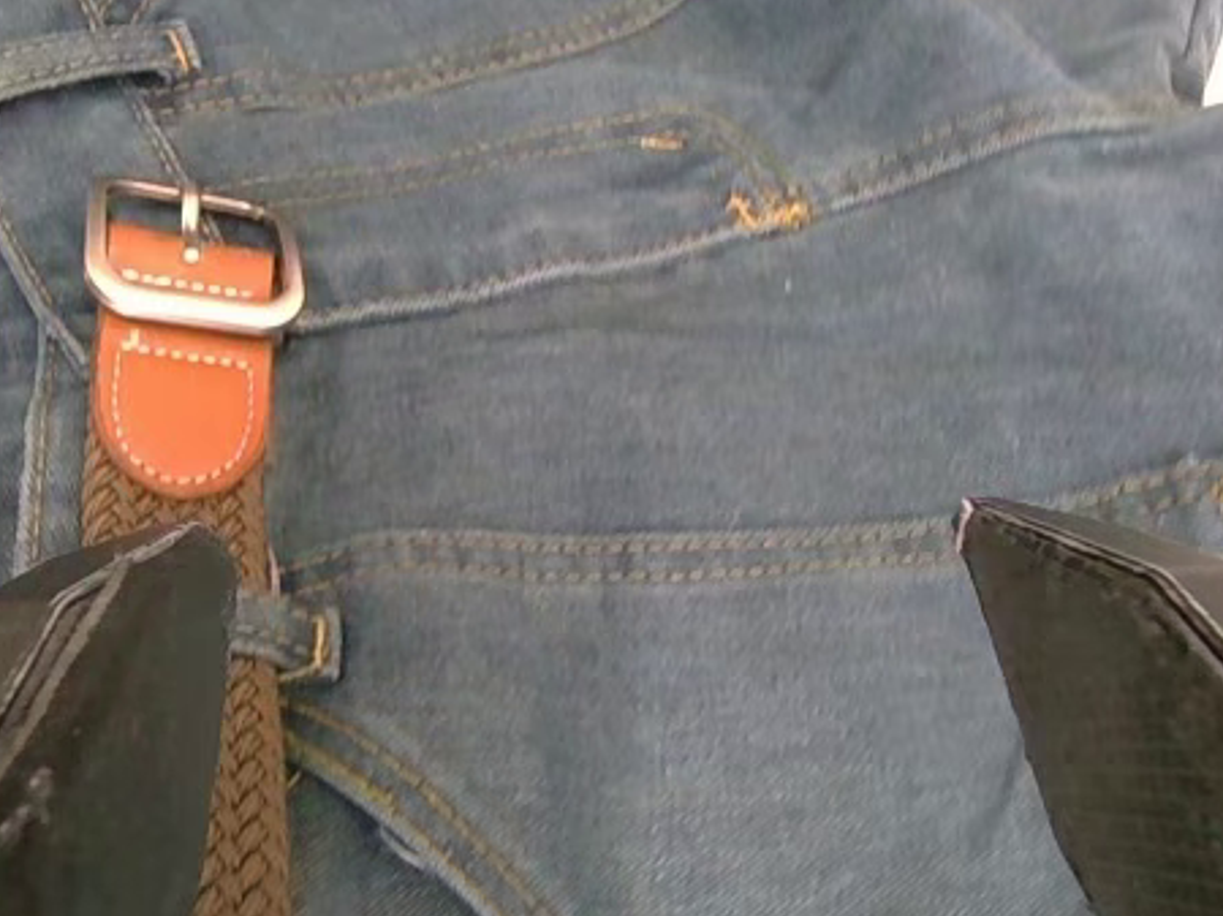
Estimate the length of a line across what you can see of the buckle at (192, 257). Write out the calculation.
Real size ≈ 3.8 cm
Endpoints: (86, 243), (299, 271)
Size in the image = √((299 - 86)² + (271 - 243)²) = 215 px
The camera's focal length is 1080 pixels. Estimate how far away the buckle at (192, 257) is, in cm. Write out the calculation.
Distance = focal length · real size / size in the image = 1080 · 3.8 / 215 = 19.1 cm
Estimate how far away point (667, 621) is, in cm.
20.1
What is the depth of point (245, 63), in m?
0.246
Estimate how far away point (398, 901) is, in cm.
16.8
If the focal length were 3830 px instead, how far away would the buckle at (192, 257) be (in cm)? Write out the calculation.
Distance = focal length · real size / size in the image = 3830 · 3.8 / 215 = 67.7 cm
